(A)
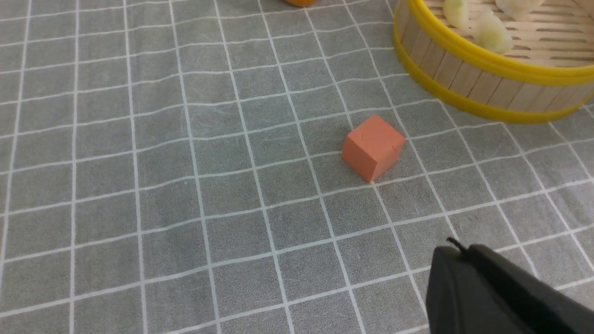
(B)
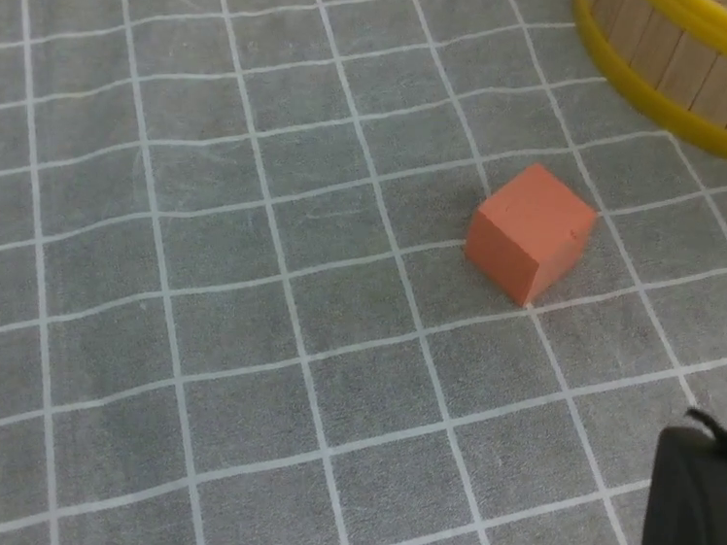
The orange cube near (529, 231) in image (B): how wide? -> Roughly 4.7 cm
